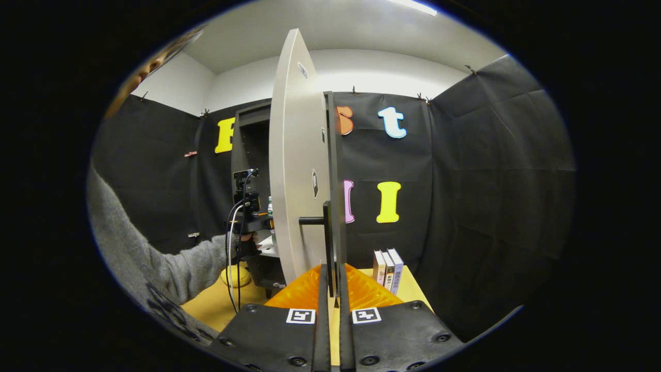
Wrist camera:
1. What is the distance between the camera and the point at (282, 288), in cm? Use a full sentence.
From the lens, the point at (282, 288) is about 57.2 cm away.
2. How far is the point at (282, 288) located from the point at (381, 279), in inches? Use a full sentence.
The direct distance between the point at (282, 288) and the point at (381, 279) works out to 16.7 in.
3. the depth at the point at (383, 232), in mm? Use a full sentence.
The point at (383, 232) lies at roughly 1020 mm from the camera.
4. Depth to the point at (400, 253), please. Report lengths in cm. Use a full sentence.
The point at (400, 253) appears at a camera distance of 101.9 cm.
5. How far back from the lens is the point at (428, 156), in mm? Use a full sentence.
Measured from the camera, the point at (428, 156) is 946 mm away.
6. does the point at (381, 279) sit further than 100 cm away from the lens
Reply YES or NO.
NO
